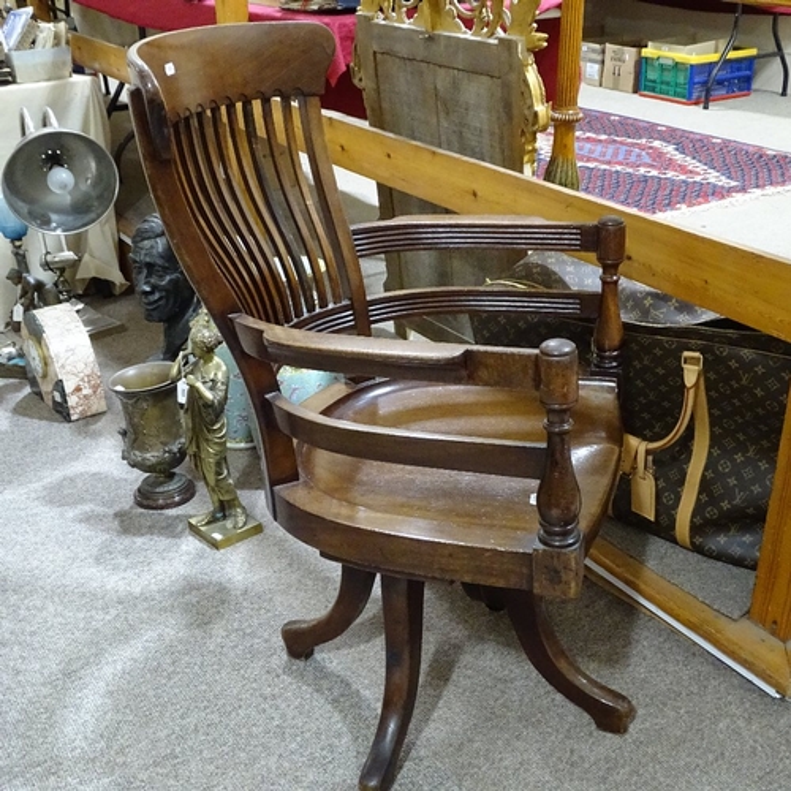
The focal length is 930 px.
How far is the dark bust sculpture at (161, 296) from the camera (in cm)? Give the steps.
Opposite edges: (137, 227), (186, 344)
Physical span ~ 32.4 cm
Span in the image = sqrt((186 - 137)**2 + (344 - 227)**2) = 127 px
Distance = focal length * physical span / span in the image = 930 * 32.4 / 127 = 237.3 cm
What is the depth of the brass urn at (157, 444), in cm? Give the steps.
Opposite edges: (138, 364), (164, 510)
Physical span ~ 32.9 cm
Span in the image = sqrt((164 - 138)**2 + (510 - 364)**2) = 148 px
Distance = focal length * physical span / span in the image = 930 * 32.9 / 148 = 206.7 cm
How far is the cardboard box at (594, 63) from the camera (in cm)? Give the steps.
Opposite edges: (593, 41), (590, 85)
Physical span ~ 21.6 cm
Span in the image = sqrt((593 - 590)**2 + (85 - 41)**2) = 44 px
Distance = focal length * physical span / span in the image = 930 * 21.6 / 44 = 456.5 cm
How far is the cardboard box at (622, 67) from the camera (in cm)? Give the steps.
Opposite edges: (628, 43), (623, 91)
Physical span ~ 23.0 cm
Span in the image = sqrt((628 - 623)**2 + (91 - 43)**2) = 48 px
Distance = focal length * physical span / span in the image = 930 * 23.0 / 48 = 445.6 cm
